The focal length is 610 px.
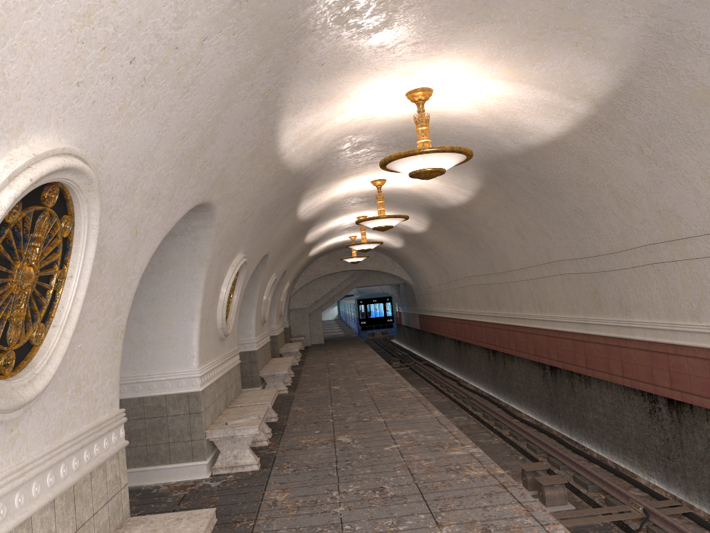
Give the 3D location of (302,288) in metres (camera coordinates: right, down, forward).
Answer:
(-2.26, 0.94, 26.51)

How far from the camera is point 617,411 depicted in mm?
9135

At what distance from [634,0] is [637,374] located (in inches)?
213

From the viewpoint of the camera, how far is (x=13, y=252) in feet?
8.53

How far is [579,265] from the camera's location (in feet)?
31.0

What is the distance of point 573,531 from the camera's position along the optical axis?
7317 millimetres

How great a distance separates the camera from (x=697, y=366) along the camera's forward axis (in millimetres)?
6898

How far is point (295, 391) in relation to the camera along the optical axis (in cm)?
1317

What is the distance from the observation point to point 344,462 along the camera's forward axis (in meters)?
7.05

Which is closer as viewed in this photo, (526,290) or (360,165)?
(360,165)

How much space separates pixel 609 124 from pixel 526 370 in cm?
786

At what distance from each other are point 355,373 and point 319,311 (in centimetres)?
1264

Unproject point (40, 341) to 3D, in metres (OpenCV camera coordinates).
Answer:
(-1.53, 0.37, 3.00)

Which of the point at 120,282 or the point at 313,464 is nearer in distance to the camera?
the point at 120,282

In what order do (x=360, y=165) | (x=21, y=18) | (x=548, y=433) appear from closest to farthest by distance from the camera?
(x=21, y=18) → (x=360, y=165) → (x=548, y=433)

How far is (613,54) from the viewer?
5161mm

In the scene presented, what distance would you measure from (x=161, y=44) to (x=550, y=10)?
3.16 m

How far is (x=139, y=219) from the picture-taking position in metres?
4.06

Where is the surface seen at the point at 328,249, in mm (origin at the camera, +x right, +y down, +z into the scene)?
(-1011, -660, 23908)

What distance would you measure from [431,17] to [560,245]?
5.81 meters

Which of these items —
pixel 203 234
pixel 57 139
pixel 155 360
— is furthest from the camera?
pixel 155 360

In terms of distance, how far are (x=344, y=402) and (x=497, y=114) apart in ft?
20.1
